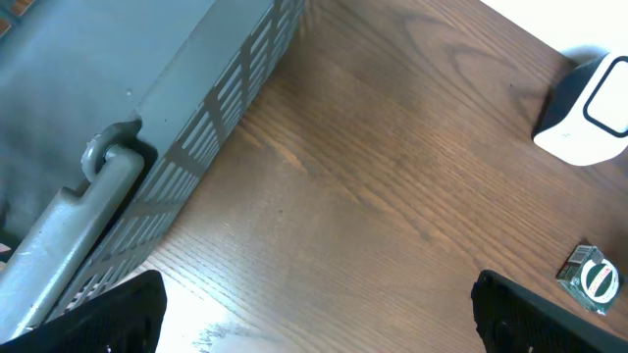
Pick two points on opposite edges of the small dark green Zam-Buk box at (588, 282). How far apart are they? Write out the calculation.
Real span ~ 6.6 cm
Edges: (575, 297), (609, 260)
Span in the image = sqrt((609 - 575)**2 + (297 - 260)**2) = 50 px
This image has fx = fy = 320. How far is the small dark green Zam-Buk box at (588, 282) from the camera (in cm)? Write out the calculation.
Depth = focal length * real span / span in the image = 320 * 6.6 / 50 = 42.2 cm
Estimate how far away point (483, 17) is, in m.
0.46
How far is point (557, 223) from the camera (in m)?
0.44
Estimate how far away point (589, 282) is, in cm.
41.1
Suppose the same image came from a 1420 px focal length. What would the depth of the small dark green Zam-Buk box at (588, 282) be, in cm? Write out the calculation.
Depth = focal length * real span / span in the image = 1420 * 6.6 / 50 = 187.4 cm
